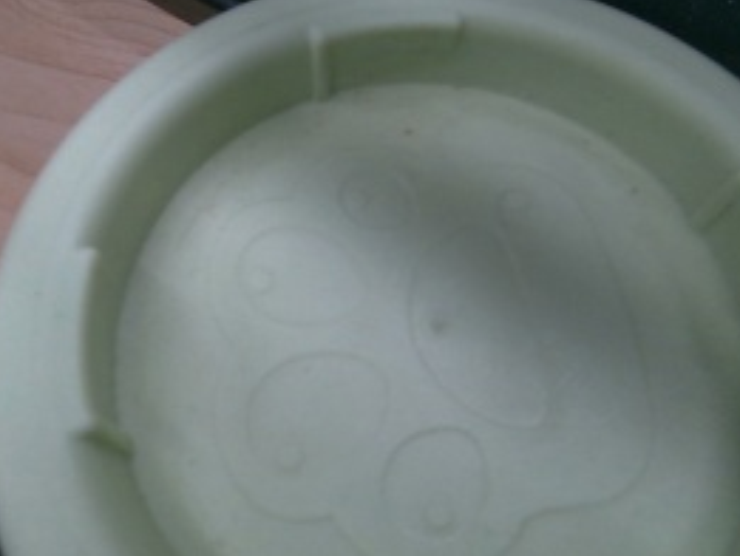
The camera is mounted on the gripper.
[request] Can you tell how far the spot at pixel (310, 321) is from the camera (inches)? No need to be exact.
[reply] About 2 inches from the camera.
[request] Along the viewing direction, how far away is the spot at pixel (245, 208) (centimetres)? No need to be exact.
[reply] That's 6 centimetres.
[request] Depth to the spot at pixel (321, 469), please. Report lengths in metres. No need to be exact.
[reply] Maybe 0.05 metres.
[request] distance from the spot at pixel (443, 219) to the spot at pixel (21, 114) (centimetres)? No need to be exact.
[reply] The distance is about 13 centimetres.
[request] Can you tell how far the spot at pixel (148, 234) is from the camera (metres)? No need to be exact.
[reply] Approximately 0.06 metres.
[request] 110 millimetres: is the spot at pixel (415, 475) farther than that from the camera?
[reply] no
